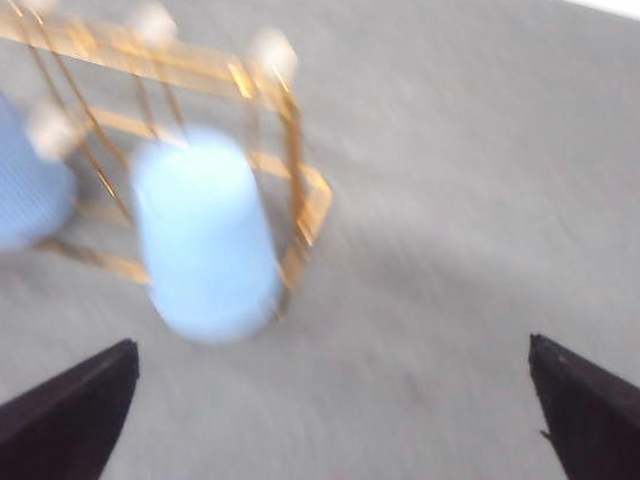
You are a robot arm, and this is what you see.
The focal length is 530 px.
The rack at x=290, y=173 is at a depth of 13 in.
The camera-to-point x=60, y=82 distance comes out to 19 in.
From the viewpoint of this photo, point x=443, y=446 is 13 in away.
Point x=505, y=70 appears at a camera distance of 19 in.
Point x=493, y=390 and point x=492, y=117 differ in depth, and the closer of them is point x=493, y=390.
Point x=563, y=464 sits 4 in from the camera.
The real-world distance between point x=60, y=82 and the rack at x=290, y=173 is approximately 11 in.
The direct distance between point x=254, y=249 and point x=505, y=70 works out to 13 in.
